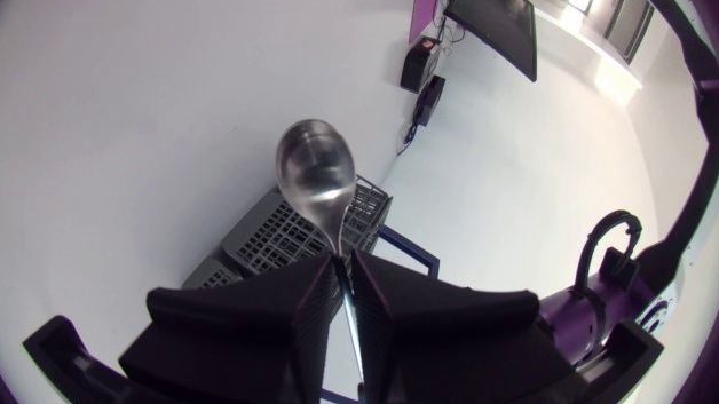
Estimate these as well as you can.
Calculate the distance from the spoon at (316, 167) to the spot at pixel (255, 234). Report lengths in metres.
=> approx 0.171 m
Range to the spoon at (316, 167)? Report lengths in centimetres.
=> It's about 9.4 cm away.
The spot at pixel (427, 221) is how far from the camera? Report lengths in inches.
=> Around 35.9 in.
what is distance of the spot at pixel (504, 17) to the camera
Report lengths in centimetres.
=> Depth: 67.5 cm.
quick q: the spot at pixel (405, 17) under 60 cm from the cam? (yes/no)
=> yes
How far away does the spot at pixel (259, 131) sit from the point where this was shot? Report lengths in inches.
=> About 8.4 in from the camera.
